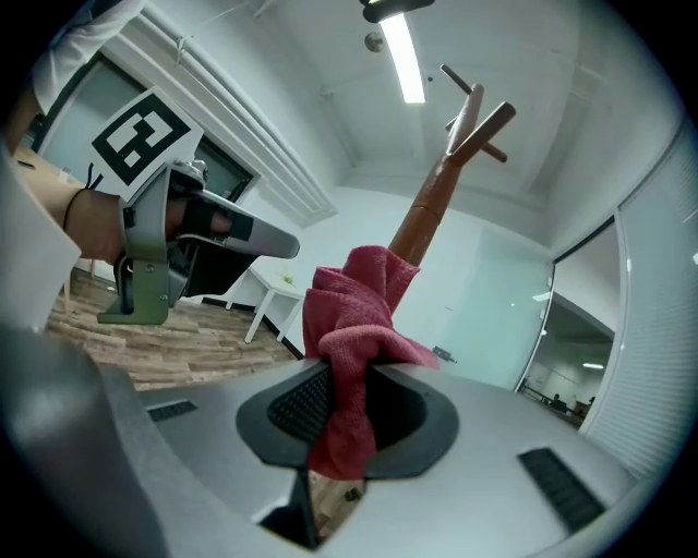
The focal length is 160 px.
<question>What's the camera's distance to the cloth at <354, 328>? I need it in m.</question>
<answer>0.09 metres.</answer>
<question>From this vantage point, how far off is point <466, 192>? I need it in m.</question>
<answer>1.71 metres.</answer>
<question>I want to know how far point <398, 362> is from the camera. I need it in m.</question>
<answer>0.08 metres.</answer>
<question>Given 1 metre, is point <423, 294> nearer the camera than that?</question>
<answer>No.</answer>
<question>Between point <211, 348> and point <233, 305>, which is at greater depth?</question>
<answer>Point <233, 305>.</answer>
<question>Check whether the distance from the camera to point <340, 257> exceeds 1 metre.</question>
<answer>Yes.</answer>
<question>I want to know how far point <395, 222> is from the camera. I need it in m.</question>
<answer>1.91 metres.</answer>
